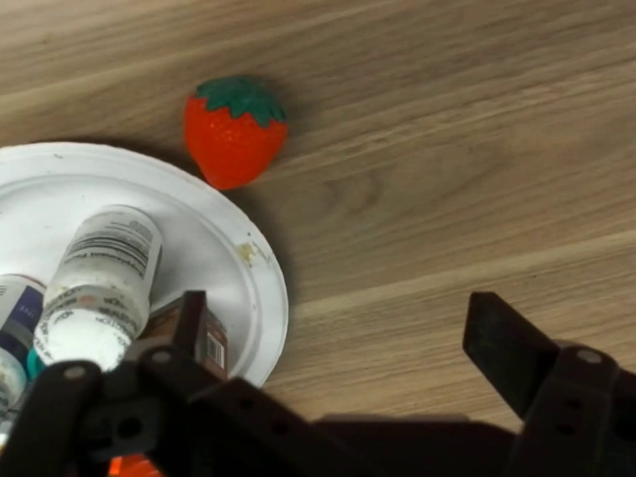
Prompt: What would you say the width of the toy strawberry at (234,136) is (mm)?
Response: 44 mm

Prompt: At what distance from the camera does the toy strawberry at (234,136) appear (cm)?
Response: 19.9 cm

